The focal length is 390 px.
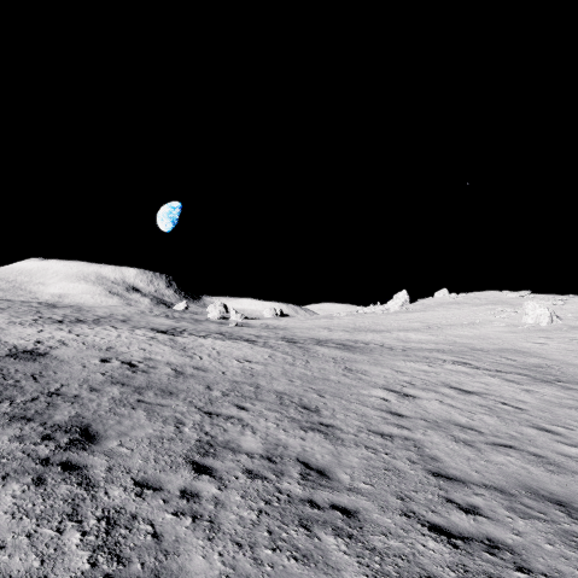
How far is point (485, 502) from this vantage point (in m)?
6.66

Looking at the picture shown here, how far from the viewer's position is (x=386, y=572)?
178 inches

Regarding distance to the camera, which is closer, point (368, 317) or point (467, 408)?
point (467, 408)

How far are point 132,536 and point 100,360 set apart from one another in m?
12.3

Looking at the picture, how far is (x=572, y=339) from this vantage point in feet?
111

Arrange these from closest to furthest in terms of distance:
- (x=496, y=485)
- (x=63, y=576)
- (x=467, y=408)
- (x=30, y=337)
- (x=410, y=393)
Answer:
(x=63, y=576) → (x=496, y=485) → (x=467, y=408) → (x=410, y=393) → (x=30, y=337)

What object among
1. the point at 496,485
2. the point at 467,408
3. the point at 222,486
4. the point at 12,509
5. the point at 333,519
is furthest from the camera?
the point at 467,408

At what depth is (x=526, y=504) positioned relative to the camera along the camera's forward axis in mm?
6770

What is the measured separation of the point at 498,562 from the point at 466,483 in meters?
2.44

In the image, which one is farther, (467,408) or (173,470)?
(467,408)

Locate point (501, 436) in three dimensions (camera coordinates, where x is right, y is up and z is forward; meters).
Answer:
(5.36, -3.71, 10.54)

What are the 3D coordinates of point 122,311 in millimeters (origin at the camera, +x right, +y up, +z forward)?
(-25994, -3569, 59036)

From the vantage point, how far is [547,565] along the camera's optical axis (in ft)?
16.7

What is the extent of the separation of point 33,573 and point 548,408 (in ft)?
50.0

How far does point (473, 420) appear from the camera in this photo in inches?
464

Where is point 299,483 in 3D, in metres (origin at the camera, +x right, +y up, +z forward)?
(0.15, -3.09, 6.48)

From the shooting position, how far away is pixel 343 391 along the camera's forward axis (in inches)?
552

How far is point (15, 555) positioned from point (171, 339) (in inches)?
850

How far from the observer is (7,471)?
217 inches

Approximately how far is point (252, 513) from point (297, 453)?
254 cm

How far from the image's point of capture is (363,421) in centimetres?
1054

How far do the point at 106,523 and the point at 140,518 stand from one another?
384mm

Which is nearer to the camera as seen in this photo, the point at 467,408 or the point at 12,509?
the point at 12,509
